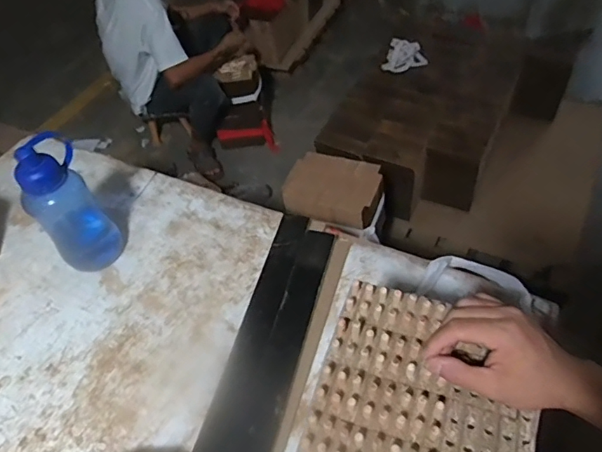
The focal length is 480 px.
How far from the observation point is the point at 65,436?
71.8 centimetres

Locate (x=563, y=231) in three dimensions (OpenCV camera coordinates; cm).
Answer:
(99.0, 2.0, 179.4)

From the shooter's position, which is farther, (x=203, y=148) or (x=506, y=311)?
(x=203, y=148)

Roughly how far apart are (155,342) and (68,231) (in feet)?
0.83

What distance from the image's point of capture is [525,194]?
6.015 feet

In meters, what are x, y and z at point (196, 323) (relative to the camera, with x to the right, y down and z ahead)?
(-0.177, 0.166, 0.808)

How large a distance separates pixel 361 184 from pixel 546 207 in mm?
907

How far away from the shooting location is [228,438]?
0.67 meters

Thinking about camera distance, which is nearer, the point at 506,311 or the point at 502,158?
the point at 506,311

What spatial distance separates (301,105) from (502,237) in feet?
4.17

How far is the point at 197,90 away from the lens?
2.04m

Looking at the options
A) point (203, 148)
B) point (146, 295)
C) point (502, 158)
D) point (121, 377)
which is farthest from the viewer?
point (203, 148)

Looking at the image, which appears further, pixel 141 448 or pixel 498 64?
pixel 498 64

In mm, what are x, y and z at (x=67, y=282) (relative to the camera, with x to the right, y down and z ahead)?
(-443, 107, 903)

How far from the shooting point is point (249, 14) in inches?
91.40

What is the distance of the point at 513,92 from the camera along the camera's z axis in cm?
187.0

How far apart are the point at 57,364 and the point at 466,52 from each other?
1.78 metres

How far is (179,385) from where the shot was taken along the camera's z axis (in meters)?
0.76

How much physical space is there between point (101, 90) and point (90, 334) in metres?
2.17

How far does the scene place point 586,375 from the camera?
40.8 cm

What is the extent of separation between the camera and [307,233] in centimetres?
88.1

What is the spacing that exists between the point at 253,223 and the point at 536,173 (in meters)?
1.39

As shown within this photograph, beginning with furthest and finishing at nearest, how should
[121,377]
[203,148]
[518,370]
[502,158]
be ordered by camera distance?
[203,148] → [502,158] → [121,377] → [518,370]
